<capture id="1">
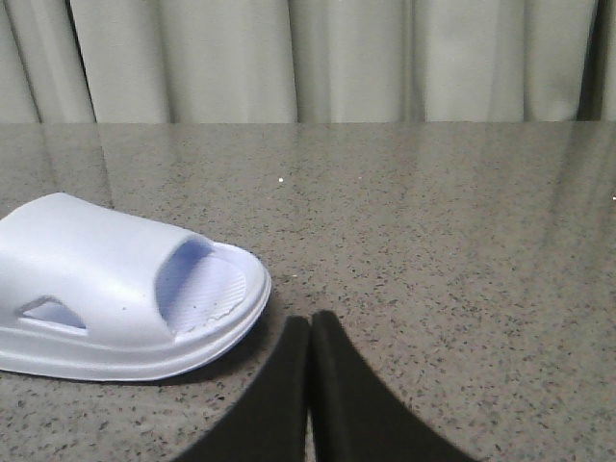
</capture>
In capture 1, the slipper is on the left.
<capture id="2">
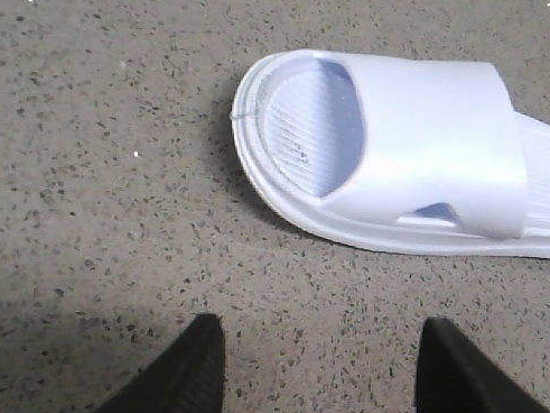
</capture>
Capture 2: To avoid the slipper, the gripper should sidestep left.
